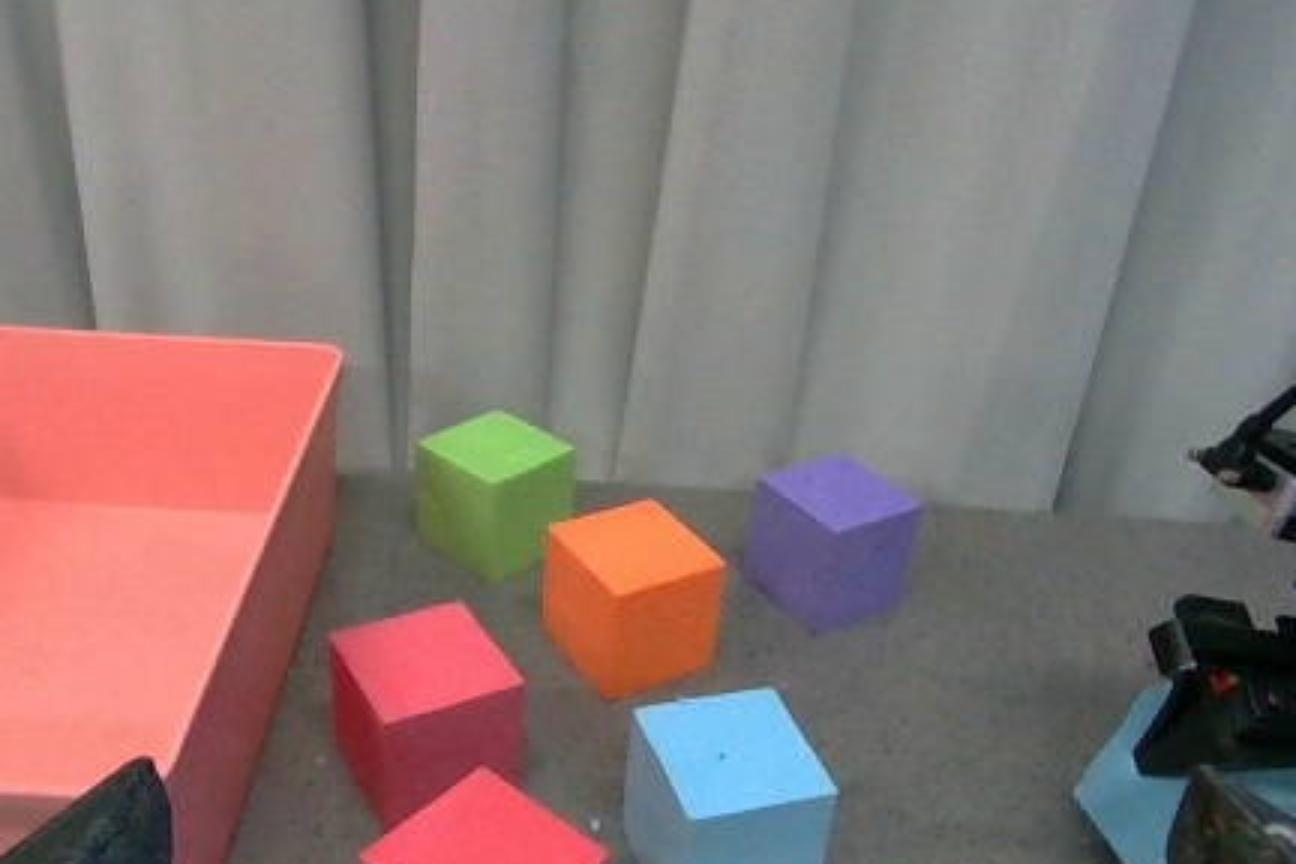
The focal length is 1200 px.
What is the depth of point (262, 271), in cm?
66.1
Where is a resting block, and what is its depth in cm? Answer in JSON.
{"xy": [427, 697], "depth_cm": 45.4}
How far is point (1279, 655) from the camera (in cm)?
39.6
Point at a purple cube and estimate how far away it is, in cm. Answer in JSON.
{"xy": [835, 532], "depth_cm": 57.2}
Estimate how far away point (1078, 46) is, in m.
0.576
